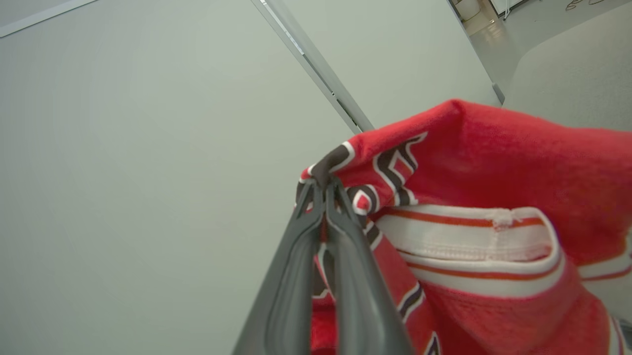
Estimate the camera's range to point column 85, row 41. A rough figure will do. Close to 0.43 meters.
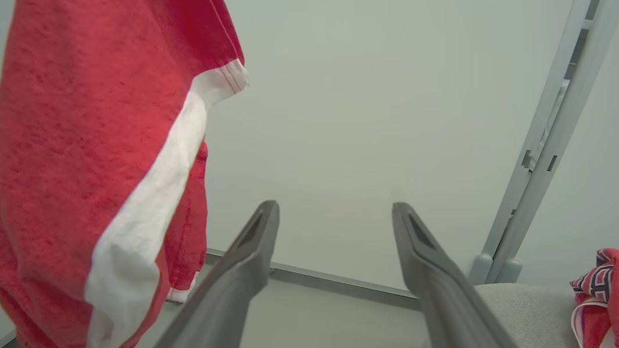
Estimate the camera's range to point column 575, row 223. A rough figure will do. Close to 0.59 meters.
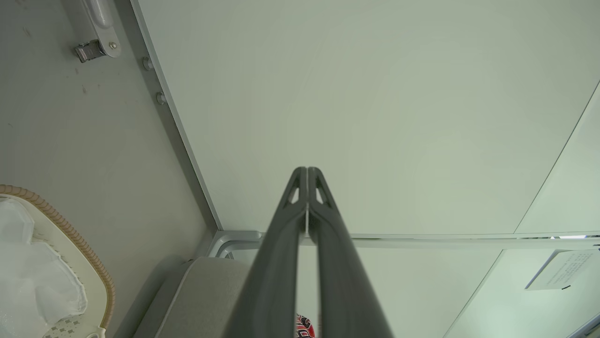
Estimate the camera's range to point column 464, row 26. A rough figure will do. Close to 0.48 meters.
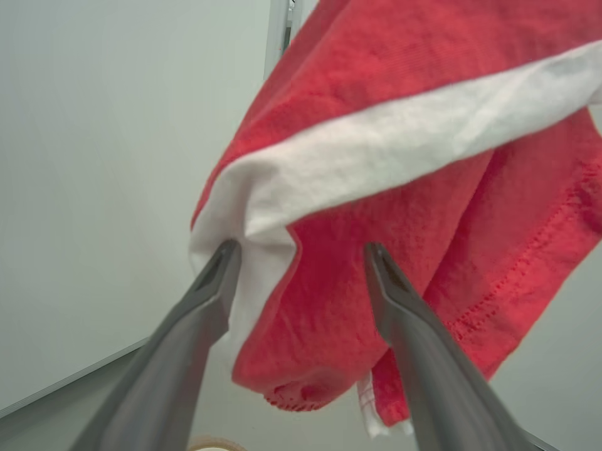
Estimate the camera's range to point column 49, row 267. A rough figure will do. Close to 0.46 meters.
